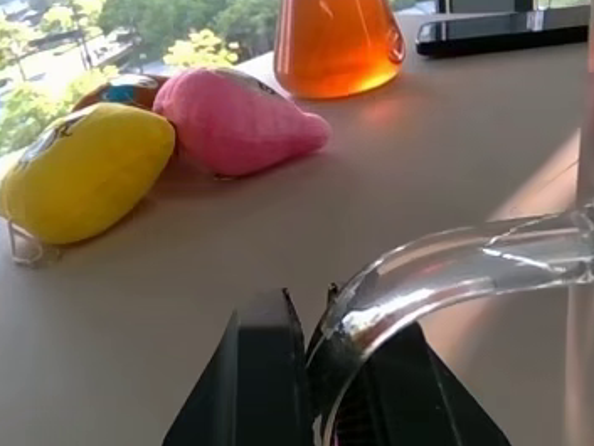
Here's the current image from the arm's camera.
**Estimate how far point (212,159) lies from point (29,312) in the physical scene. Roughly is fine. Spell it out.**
Fourteen centimetres

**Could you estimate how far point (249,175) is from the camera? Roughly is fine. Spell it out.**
Forty centimetres

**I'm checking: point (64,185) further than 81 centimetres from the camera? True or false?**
False

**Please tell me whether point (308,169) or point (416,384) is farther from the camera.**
Point (308,169)

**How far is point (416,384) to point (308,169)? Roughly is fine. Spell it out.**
Thirty-three centimetres

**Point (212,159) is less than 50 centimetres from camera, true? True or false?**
True

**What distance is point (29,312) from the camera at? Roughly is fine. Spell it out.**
Thirty centimetres

